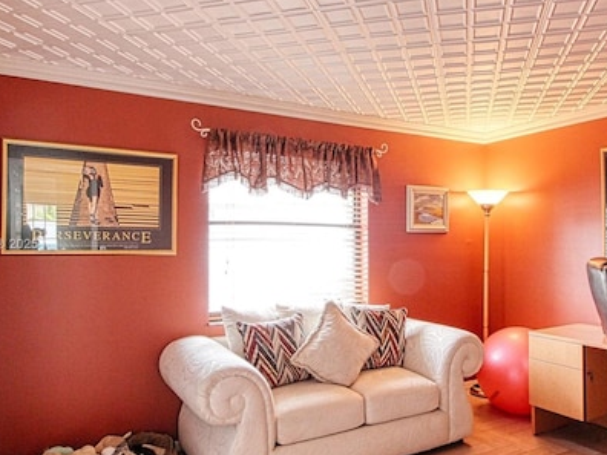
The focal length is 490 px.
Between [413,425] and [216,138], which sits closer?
[413,425]

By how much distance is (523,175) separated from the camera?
417cm

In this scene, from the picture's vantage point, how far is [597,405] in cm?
296

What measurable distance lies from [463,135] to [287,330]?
2525mm

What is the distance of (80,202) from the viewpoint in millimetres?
3014

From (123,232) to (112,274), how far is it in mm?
271

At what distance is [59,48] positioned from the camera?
8.79ft

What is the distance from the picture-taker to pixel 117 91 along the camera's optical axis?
10.3 feet

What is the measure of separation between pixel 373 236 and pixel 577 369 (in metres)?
1.74

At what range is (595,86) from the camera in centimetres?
311

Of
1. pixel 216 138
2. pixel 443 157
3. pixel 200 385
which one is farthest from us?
pixel 443 157

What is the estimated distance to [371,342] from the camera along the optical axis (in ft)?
10.2

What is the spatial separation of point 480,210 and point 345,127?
62.0 inches

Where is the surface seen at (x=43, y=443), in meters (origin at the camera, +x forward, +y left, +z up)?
(2.87, 1.49, -1.25)

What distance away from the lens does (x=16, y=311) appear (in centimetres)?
285

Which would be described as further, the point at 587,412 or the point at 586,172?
the point at 586,172

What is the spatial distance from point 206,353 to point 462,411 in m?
1.66

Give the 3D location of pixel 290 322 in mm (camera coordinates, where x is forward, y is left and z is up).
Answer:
(3152, 79, -617)

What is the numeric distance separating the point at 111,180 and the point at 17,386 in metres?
1.29

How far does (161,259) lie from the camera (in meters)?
3.21

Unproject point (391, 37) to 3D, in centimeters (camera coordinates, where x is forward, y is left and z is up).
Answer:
(245, -44, 94)

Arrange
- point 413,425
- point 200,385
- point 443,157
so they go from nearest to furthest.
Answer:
point 200,385
point 413,425
point 443,157

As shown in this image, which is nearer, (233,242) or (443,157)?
(233,242)
